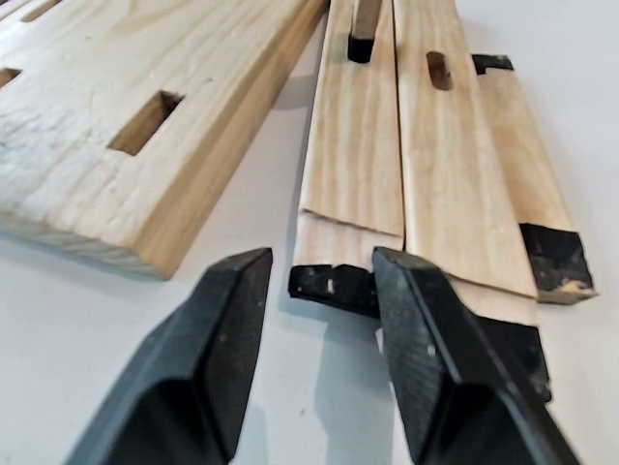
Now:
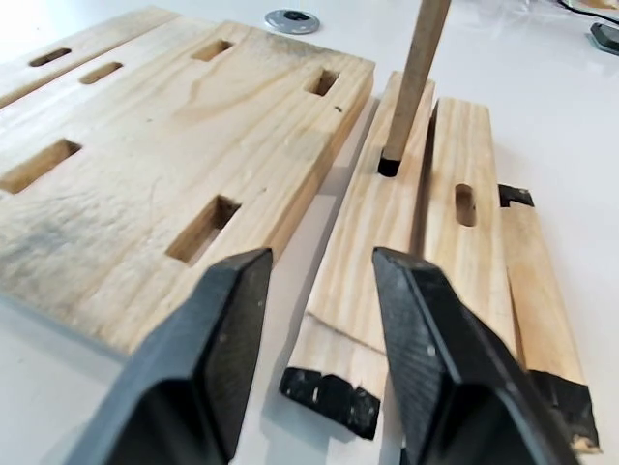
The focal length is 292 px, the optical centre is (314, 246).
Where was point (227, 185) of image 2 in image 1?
[169, 80]
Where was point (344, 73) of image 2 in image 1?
out of view
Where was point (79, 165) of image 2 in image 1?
[20, 86]
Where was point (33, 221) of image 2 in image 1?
out of view
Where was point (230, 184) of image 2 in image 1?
[173, 79]
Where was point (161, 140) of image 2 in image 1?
[99, 52]
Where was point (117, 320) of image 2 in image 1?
[62, 208]
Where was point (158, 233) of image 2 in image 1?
[98, 132]
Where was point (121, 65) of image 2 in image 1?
[60, 0]
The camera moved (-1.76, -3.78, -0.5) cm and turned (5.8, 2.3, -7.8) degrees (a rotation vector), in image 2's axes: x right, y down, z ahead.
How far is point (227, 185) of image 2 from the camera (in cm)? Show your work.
In image 1: (169, 80)
Lens distortion: small
With the camera's turn undone = (169, 80) rotated by (-5.8, -2.3, 7.8) degrees = (184, 97)
Shift in y = 97 - 185 = -88 px
Pixels from centre = 97 - 246 = -149 px
Depth = (focal length * move down - pixels from centre * move ahead) / shift = (292 * (-3.78) - (-149) * (-0.5)) / (-88) = (-1103.76 - 74.5) / (-88) = -1178.26 / (-88) = 13.4 cm
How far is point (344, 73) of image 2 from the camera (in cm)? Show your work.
In image 1: out of view, so can't triangulate
Depth by eye ≈ 20.8 cm
